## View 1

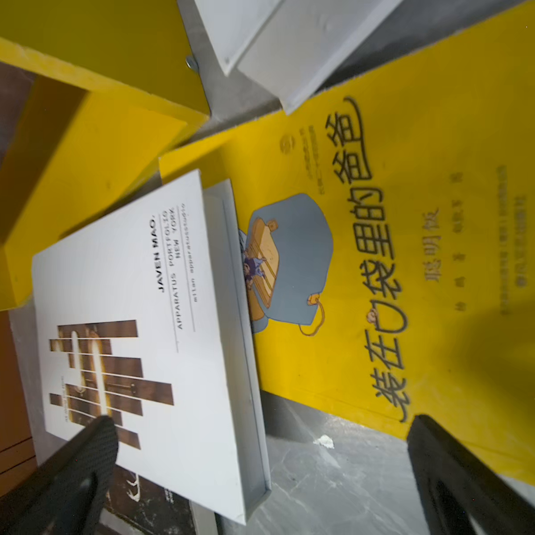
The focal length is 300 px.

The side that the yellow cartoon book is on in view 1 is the right.
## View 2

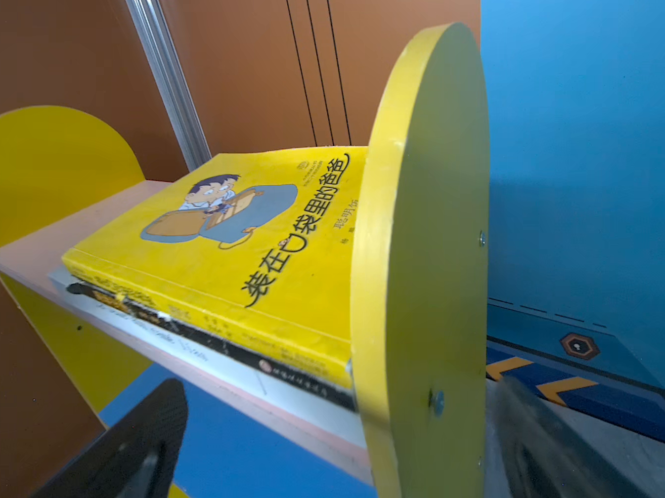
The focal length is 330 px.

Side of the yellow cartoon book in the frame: left.
